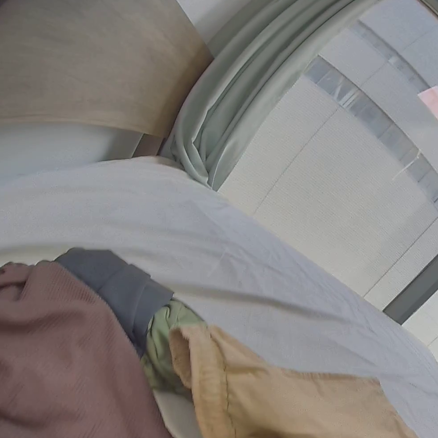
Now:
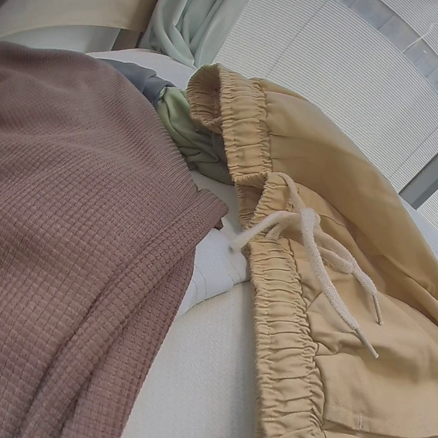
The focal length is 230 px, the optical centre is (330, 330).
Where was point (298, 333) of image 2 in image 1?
out of view
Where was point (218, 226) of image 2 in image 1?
out of view
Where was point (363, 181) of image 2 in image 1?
out of view
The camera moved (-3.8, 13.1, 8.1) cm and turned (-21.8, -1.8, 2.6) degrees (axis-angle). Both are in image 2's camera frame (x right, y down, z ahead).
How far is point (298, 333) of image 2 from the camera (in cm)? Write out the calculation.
Match in image 1: out of view, so can't triangulate
Estimated depth: about 11.7 cm
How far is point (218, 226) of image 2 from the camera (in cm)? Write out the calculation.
Match in image 1: out of view, so can't triangulate
Estimated depth: about 11.9 cm
